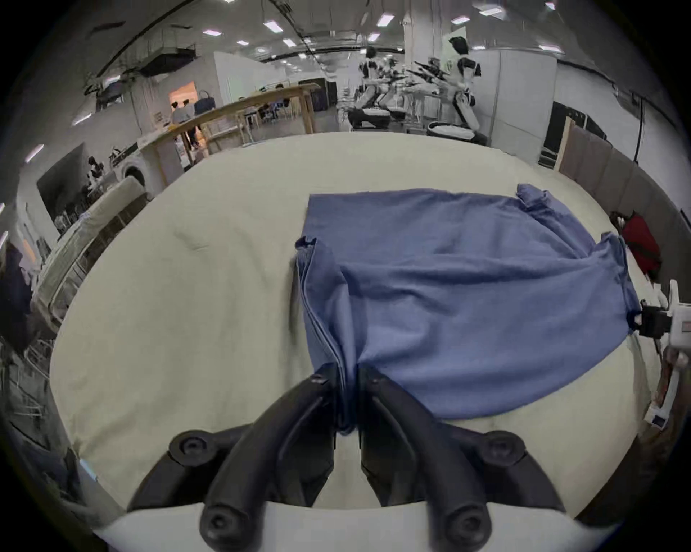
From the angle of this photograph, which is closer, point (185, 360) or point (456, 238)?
point (185, 360)

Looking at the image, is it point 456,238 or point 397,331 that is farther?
point 456,238

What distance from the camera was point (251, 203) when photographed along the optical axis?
0.330 m

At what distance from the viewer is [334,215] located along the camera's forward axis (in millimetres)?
267

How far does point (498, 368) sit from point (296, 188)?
0.391 meters

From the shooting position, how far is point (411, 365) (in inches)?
4.92

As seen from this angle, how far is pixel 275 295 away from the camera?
191mm

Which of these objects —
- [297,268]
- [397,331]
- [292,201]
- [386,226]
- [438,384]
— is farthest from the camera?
[292,201]

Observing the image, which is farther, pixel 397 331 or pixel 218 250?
pixel 218 250

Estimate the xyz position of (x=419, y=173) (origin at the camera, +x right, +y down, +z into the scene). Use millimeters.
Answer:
(159, -224, 387)

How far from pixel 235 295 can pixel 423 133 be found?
11.870 feet

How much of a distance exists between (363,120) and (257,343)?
3683mm

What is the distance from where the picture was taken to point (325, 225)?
0.256 metres

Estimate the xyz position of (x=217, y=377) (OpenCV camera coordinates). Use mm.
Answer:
(-108, 85, 137)

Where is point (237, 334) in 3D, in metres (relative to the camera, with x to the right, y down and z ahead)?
(-0.098, 0.052, 0.164)

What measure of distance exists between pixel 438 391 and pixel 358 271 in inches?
4.39

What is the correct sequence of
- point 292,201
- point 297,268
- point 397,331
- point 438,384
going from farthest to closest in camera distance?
point 292,201, point 297,268, point 397,331, point 438,384

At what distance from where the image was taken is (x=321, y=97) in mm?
5450

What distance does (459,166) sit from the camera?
1.436 ft

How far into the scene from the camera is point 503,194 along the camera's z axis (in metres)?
0.341

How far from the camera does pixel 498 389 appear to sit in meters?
0.105

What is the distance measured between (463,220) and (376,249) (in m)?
0.143

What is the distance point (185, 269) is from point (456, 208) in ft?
1.316
